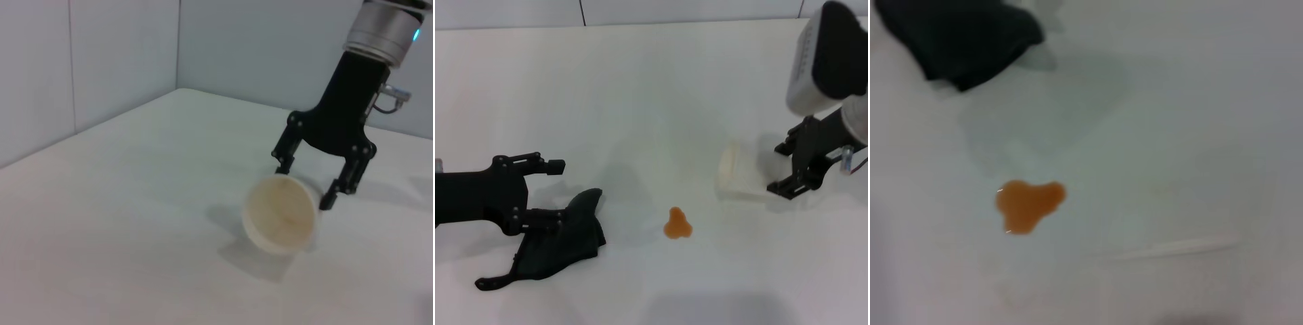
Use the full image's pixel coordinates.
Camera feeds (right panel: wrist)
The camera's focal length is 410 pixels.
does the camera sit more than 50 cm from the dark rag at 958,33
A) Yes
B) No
B

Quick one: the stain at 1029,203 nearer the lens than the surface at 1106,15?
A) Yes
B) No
A

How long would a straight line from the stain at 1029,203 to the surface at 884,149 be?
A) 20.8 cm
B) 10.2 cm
B

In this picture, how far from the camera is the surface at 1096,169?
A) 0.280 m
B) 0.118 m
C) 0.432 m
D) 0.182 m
A

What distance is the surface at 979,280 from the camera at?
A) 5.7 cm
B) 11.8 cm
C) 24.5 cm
C

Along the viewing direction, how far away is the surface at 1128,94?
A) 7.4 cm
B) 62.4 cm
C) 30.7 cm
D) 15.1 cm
C

